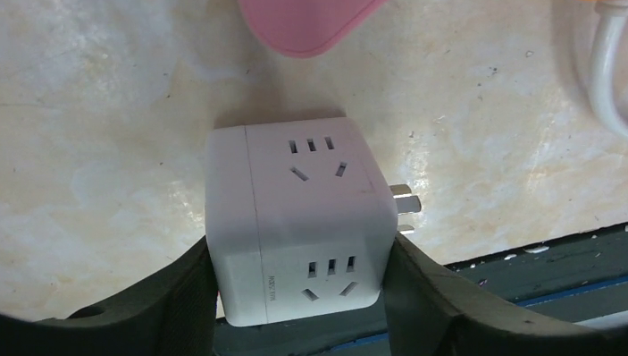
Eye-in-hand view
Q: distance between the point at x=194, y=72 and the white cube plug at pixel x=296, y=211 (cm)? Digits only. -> 6.1
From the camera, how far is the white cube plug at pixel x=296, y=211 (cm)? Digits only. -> 11.4
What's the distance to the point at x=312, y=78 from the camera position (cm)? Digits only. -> 14.1
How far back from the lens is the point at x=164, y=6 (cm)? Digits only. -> 11.7
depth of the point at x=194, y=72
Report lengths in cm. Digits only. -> 13.2
